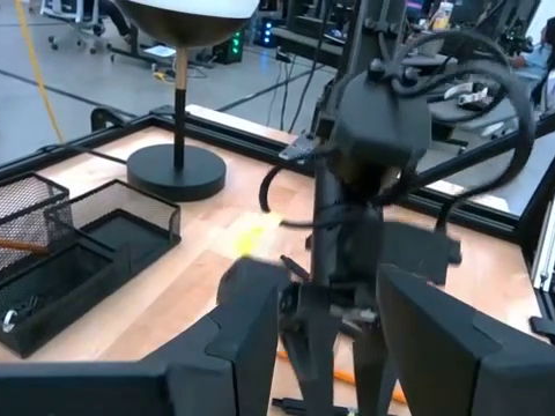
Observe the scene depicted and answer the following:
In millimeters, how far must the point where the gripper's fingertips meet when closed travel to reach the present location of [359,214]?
162

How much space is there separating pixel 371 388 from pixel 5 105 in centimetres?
353.4

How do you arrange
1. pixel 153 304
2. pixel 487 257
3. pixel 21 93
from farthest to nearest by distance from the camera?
pixel 21 93
pixel 487 257
pixel 153 304

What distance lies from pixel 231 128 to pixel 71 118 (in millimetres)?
2655

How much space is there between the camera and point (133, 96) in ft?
11.520

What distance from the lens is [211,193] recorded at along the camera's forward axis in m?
0.576

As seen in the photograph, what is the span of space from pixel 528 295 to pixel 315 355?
0.412 meters

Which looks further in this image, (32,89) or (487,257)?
(32,89)

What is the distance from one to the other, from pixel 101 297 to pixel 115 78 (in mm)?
4063

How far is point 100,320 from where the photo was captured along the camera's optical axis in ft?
1.178

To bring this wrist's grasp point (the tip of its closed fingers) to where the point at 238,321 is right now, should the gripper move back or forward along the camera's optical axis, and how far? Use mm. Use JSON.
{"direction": "back", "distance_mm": 38}

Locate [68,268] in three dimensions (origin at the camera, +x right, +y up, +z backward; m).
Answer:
(-0.211, -0.062, -0.383)

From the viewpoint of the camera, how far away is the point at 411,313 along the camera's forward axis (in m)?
0.080

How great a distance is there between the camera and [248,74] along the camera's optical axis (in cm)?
487.4

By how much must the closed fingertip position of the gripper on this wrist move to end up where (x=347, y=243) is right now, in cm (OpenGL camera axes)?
(3.4, -0.4, -14.4)

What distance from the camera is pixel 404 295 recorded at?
83 mm

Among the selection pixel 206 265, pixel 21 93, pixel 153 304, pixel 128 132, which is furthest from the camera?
pixel 21 93

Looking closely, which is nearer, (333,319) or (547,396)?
(547,396)

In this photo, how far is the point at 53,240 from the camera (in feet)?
1.216

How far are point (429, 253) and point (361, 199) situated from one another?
69 millimetres

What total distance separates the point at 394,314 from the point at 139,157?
0.571 meters

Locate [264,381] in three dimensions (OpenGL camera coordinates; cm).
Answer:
(-0.3, -3.8, -8.1)

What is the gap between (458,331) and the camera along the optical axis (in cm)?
6.4

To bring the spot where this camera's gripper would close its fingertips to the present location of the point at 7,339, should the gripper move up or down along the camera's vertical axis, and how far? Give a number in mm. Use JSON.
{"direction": "down", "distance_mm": 86}

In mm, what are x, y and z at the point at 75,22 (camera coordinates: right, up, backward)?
(-2616, 2410, -4934)

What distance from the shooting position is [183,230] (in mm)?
499

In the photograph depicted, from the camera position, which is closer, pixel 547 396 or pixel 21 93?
pixel 547 396
